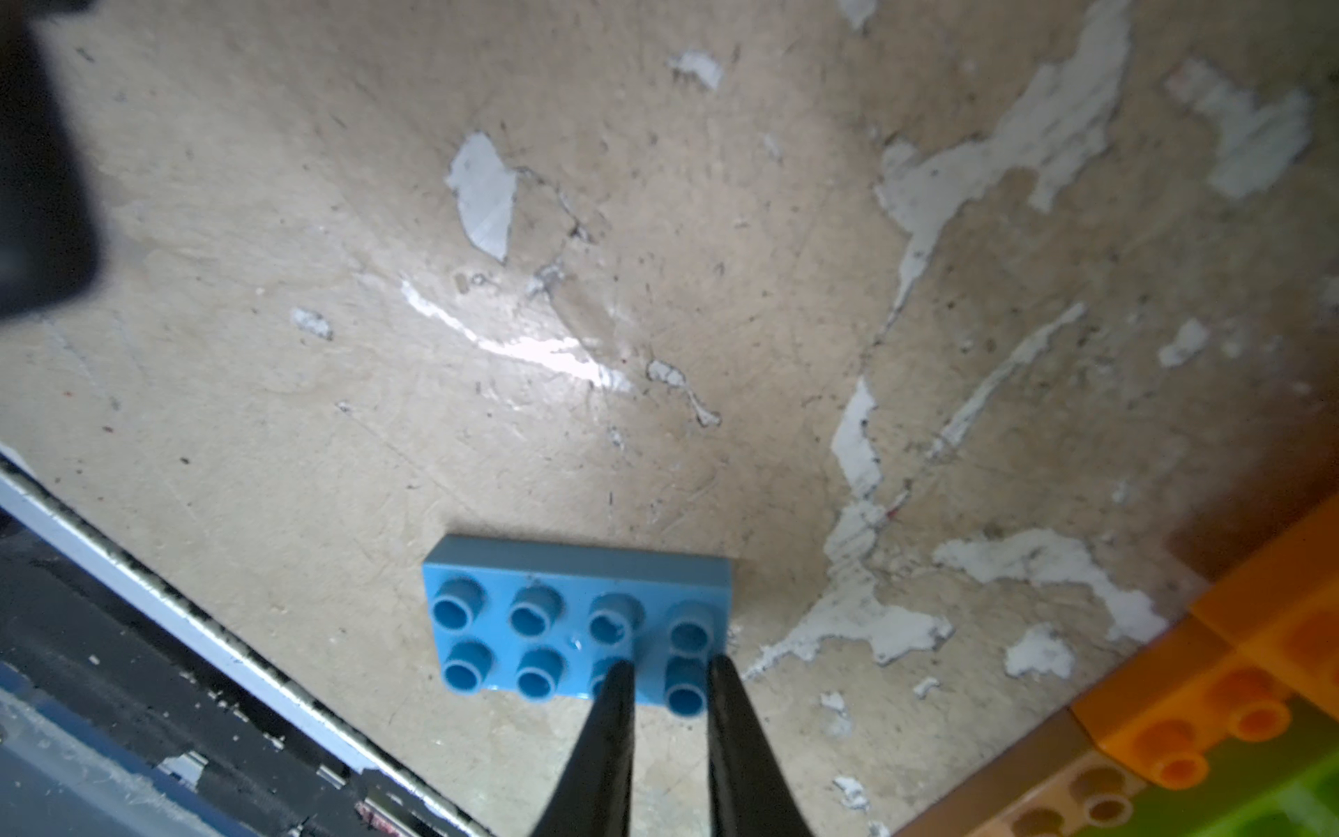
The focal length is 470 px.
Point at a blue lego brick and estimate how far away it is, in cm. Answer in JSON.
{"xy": [537, 612], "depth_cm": 9.3}
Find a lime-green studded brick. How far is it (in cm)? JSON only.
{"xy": [1215, 809], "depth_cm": 9.0}
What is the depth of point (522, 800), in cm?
13.6
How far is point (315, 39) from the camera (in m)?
0.074
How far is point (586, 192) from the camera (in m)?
0.078
